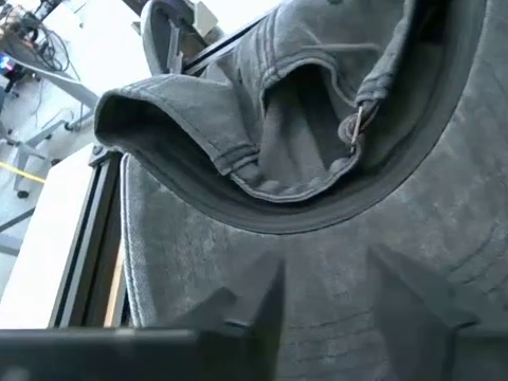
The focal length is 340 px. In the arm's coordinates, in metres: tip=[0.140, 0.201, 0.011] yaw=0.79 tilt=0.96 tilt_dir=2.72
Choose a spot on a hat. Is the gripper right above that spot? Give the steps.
Hat: at (395, 212)
Where the gripper would land: (328, 258)
Error right in the image ~ 0.024 m
Error up in the image ~ 0.011 m
Image right, in the arm's axes = (cos(yaw), sin(yaw)) = (cos(0.79), sin(0.79)) = (0.704, 0.710)
Image up, in the arm's axes = (-sin(yaw), cos(yaw)) = (-0.710, 0.704)
Move = error right * image right + error up * image up = 0.024 * (0.704, 0.710) + 0.011 * (-0.710, 0.704) = (0.009, 0.025) m
Goal = tip + move = (0.140, 0.201) + (0.009, 0.025) = (0.149, 0.226) m
Length of the move = sqrt(0.009**2 + 0.025**2) = 0.027 m
Lined up (within 0.02 m)? 0.027 >= 0.02, so no
